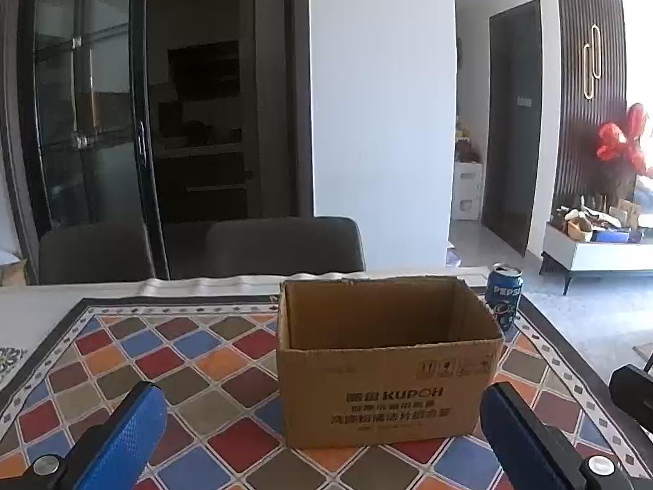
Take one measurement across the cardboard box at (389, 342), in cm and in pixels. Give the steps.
Physical size ≈ 20.4 cm
Edge pixels: (388, 277), (391, 444)
Size in pixels = √((391 - 388)² + (444 - 277)²) = 167 px
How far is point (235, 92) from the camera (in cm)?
323.6
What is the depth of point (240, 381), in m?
0.529
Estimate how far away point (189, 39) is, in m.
2.944
